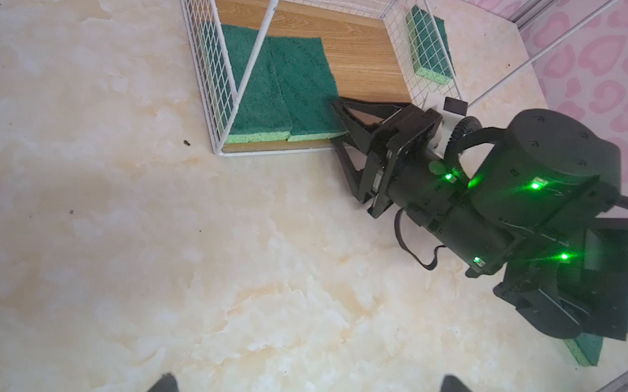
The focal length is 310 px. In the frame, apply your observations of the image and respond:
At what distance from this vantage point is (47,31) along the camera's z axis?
0.275 meters

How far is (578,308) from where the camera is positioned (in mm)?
217

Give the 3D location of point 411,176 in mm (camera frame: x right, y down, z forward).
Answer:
(87, -15, 280)

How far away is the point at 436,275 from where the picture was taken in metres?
0.390

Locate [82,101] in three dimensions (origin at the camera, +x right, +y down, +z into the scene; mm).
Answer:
(-200, -75, 269)

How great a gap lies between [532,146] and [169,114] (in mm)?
297

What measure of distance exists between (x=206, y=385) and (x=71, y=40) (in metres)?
0.306

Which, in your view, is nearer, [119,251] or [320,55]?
[119,251]

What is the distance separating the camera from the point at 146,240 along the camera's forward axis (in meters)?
0.255

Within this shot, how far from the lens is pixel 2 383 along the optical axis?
0.621 ft

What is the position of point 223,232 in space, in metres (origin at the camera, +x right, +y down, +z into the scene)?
(-0.085, 0.033, 0.286)

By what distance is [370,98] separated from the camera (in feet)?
1.373

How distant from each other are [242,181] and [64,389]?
0.203 metres

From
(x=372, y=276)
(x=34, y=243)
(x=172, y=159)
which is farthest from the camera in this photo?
(x=372, y=276)

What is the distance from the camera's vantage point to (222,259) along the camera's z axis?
27.8cm

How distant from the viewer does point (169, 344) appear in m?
0.238

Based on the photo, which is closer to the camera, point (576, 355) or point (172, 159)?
point (172, 159)

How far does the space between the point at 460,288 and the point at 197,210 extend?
0.338 meters

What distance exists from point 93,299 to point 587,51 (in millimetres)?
947

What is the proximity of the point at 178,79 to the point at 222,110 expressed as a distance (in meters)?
0.072

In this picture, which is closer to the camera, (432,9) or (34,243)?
(34,243)

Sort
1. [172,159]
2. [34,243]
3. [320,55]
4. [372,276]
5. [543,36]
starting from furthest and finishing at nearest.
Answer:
[543,36], [320,55], [372,276], [172,159], [34,243]

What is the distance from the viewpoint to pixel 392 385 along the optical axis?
31.3 cm
